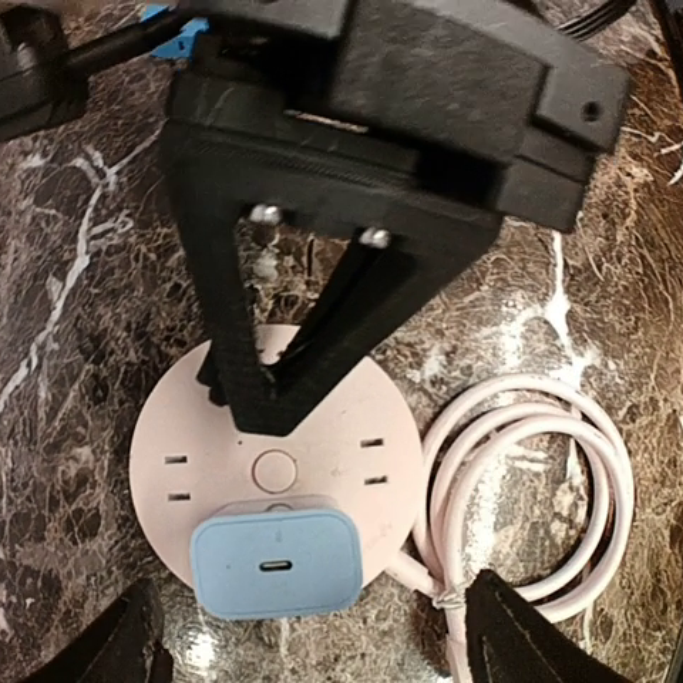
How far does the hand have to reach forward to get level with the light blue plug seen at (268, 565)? 0.018 meters
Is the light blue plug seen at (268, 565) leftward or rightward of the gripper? left
